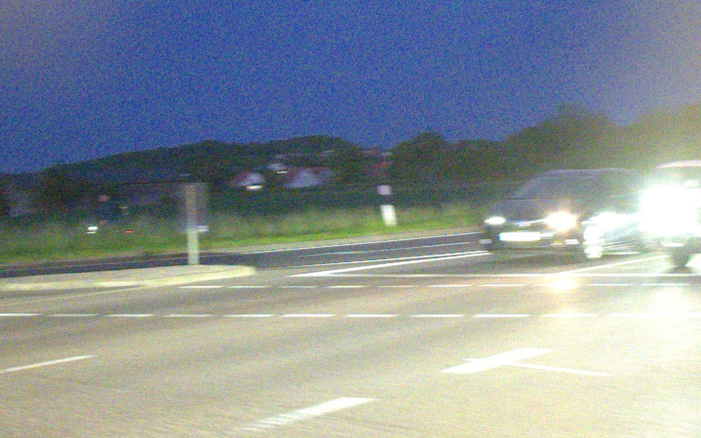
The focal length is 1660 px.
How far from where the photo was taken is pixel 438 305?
18.6 metres

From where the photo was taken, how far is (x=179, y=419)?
10.8 m

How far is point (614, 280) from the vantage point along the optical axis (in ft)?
72.2

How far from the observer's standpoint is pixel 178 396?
468 inches

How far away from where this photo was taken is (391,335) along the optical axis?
15.7 metres

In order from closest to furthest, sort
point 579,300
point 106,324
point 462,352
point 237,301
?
point 462,352
point 106,324
point 579,300
point 237,301

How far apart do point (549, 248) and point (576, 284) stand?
472 centimetres

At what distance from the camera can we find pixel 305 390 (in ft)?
39.4

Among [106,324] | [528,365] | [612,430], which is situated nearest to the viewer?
[612,430]

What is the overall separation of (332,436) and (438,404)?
1.34 m

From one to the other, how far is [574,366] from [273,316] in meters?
5.59

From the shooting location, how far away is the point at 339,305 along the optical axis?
62.3ft

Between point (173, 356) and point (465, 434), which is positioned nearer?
point (465, 434)

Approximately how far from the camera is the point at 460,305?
60.9ft

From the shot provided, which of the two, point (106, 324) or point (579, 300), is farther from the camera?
point (579, 300)

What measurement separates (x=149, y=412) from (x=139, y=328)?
571 centimetres

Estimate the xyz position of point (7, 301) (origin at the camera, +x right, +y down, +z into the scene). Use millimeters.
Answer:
(-4251, 1012, 20688)

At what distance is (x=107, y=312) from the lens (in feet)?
61.2

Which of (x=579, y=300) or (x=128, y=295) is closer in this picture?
(x=579, y=300)

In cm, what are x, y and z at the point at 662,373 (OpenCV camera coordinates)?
(231, 114, 1224)

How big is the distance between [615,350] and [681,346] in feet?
1.96

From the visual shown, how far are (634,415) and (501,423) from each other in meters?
0.92

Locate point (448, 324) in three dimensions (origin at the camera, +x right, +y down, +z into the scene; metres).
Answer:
(0.97, 1.05, 16.51)
